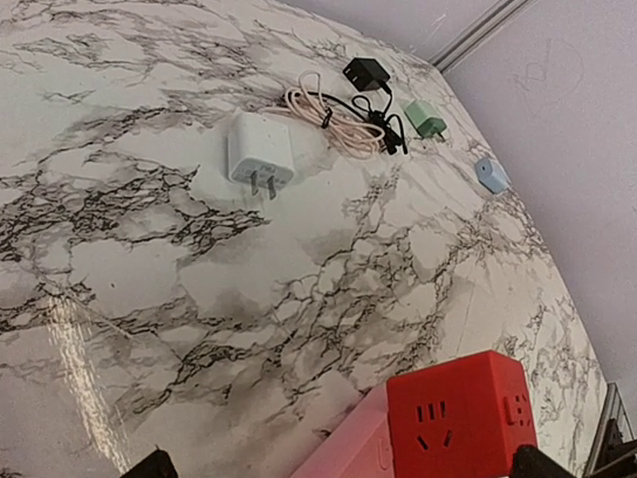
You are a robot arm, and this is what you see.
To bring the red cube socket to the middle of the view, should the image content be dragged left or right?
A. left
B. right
A
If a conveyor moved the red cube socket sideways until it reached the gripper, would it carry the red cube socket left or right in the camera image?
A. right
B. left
B
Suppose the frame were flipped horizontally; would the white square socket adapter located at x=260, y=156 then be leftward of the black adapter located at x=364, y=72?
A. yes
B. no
B
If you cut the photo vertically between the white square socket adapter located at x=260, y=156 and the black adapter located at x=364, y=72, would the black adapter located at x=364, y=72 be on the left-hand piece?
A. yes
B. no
B
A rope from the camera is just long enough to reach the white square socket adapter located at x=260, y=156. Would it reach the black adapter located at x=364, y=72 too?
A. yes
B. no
B
